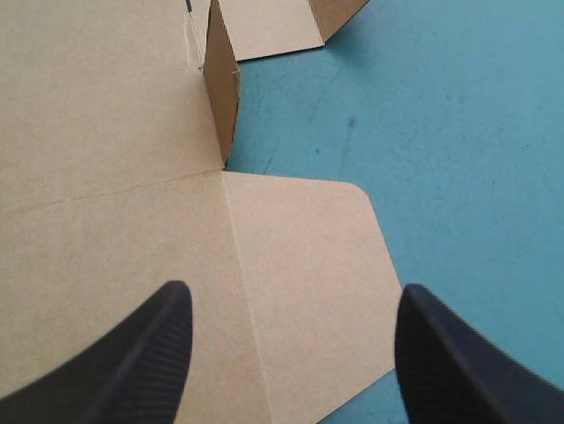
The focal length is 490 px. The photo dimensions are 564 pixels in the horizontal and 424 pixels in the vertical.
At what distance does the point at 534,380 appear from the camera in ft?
0.265

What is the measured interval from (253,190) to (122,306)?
0.114 m

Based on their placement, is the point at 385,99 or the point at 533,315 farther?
the point at 385,99

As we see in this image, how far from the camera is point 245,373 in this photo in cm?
29.8

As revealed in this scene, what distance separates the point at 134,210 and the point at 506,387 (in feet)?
0.974

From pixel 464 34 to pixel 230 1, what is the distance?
0.675 feet

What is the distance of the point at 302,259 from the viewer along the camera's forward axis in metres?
0.328

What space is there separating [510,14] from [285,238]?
29.3 cm

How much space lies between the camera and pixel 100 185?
0.348 metres

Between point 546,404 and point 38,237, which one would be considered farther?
point 38,237

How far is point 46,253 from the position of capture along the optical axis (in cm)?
32.6

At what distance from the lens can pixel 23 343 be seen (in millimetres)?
303

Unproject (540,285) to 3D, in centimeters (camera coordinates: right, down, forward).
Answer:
(16.9, 4.8, 32.5)

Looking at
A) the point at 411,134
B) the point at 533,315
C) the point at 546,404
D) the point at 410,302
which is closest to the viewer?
the point at 546,404

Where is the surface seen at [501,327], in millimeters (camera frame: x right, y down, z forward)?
(138, 72, 313)

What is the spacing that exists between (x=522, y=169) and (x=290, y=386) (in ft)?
0.746

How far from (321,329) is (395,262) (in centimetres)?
6.7

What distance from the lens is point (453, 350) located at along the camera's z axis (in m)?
0.089

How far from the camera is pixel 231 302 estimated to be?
0.315m

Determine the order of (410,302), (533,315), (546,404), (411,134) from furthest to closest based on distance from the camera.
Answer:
1. (411,134)
2. (533,315)
3. (410,302)
4. (546,404)

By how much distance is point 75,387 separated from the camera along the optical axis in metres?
0.076

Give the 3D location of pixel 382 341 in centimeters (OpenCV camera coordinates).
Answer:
(6.2, 8.0, 30.7)

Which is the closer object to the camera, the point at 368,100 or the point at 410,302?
the point at 410,302
